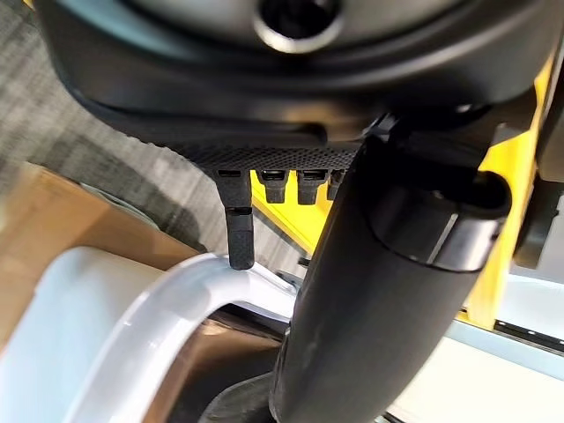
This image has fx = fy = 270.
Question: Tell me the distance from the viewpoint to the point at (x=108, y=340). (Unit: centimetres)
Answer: 16.1

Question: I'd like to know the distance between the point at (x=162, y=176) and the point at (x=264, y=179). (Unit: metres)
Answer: 0.531

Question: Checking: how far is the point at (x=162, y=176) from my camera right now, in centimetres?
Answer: 59.2

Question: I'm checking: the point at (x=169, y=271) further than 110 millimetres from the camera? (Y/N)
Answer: Y

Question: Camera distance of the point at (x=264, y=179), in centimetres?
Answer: 14.7

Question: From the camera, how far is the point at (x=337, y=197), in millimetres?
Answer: 73

